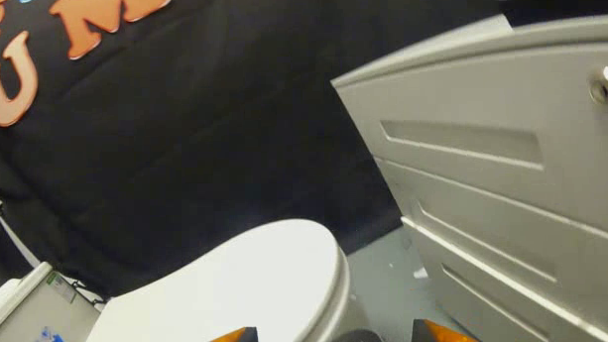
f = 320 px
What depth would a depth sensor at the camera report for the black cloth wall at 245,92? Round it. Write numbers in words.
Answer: one hundred one centimetres
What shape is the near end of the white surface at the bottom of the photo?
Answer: Rounded, like a curved end
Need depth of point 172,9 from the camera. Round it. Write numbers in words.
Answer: eighty-six centimetres
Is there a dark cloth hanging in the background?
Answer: Yes, a dark cloth hangs across the background.
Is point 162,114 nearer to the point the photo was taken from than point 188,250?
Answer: yes
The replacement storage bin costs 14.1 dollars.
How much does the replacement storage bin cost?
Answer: The replacement storage bin costs 14.1 dollars.
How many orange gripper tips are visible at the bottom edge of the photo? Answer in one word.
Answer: Two
